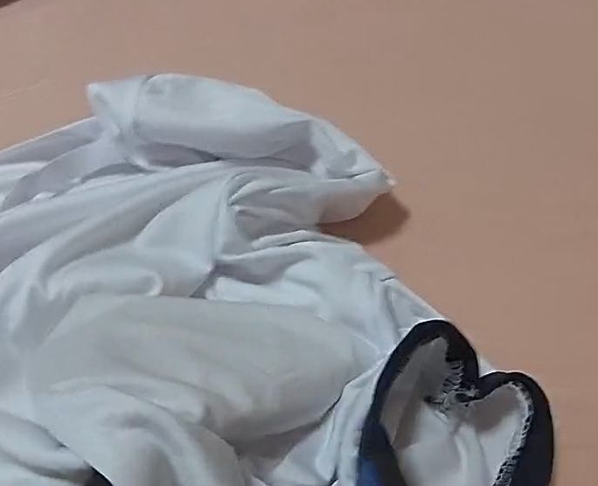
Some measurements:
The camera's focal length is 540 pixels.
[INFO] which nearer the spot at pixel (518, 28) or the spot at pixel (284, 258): the spot at pixel (284, 258)
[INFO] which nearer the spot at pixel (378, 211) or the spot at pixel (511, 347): the spot at pixel (511, 347)
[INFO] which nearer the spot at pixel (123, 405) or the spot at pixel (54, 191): the spot at pixel (123, 405)
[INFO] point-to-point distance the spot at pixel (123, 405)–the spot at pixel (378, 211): 157 millimetres
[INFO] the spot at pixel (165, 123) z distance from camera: 250 millimetres
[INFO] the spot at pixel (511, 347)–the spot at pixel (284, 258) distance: 94 millimetres
